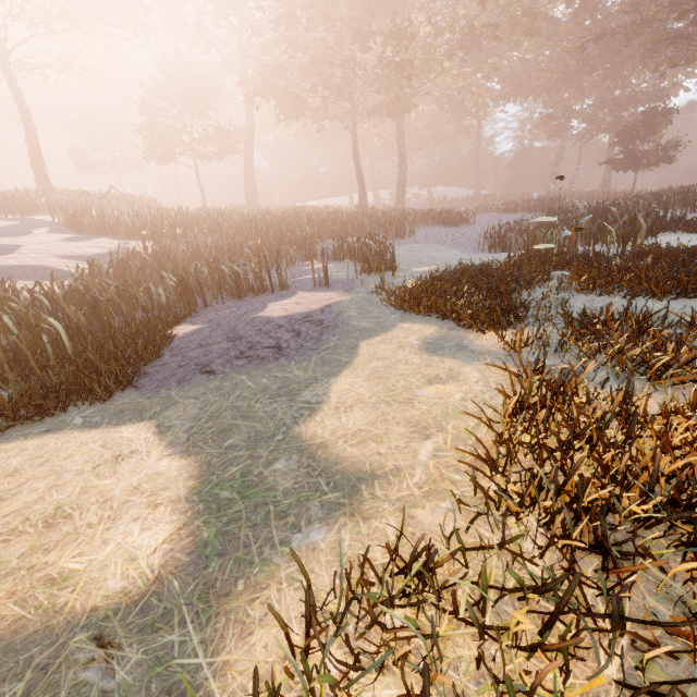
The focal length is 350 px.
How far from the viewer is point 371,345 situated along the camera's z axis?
5.96 meters

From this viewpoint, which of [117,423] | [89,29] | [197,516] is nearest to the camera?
[197,516]

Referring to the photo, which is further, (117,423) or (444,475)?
(117,423)

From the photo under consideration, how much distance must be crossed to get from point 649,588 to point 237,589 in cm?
248

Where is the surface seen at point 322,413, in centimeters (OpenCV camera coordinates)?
(-30, 77, 412)

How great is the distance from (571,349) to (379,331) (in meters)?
3.08

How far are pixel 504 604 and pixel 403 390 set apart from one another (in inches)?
103

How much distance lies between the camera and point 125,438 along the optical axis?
4.06 metres

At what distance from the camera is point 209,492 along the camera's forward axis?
3.09 m

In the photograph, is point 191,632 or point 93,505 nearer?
point 191,632

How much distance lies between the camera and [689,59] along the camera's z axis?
25594 mm

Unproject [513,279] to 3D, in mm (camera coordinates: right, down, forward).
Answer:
(3802, -1594, 8031)

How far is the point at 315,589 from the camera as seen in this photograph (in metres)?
2.20

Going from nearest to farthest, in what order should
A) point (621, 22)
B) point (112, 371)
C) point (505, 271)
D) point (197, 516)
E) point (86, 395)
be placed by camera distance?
point (197, 516) < point (86, 395) < point (112, 371) < point (505, 271) < point (621, 22)

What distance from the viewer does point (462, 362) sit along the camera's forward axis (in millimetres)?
5090

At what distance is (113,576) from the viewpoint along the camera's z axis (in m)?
2.43

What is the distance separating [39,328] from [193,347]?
288cm

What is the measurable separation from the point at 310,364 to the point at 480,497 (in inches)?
130

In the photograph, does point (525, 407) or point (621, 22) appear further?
point (621, 22)

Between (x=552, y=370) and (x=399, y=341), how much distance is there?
2348 millimetres

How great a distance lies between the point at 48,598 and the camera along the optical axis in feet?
7.66

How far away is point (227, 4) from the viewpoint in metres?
28.3

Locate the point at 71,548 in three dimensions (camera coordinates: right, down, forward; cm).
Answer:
(-214, 154, 269)
